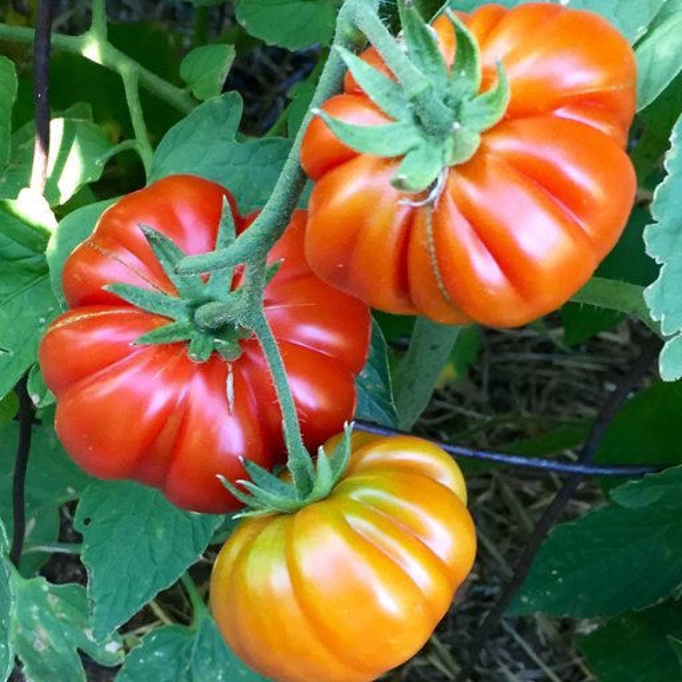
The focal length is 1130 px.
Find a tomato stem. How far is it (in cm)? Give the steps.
Pixel: (287, 408)
Edges: (260, 309), (308, 494)
Size in pixels = √((308 - 260)² + (494 - 309)²) = 191 px
Physical size ≈ 5.0 cm
Distance from the camera = focal length × physical size / size in pixels = 1130 × 5.0 / 191 = 29.6 cm
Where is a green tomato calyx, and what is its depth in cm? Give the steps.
Pixel: (424, 103)
Edges: (394, 187), (453, 13)
Size in pixels = √((453 - 394)² + (187 - 13)²) = 184 px
Physical size ≈ 4.0 cm
Distance from the camera = focal length × physical size / size in pixels = 1130 × 4.0 / 184 = 24.6 cm
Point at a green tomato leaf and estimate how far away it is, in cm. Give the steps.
Pixel: (135, 548)
Edges: (95, 638), (160, 493)
Size in pixels = √((160 - 95)² + (638 - 493)²) = 159 px
Physical size ≈ 5.3 cm
Distance from the camera = focal length × physical size / size in pixels = 1130 × 5.3 / 159 = 37.7 cm
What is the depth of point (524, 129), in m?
0.26
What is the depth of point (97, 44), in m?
0.42
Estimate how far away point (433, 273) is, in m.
0.27
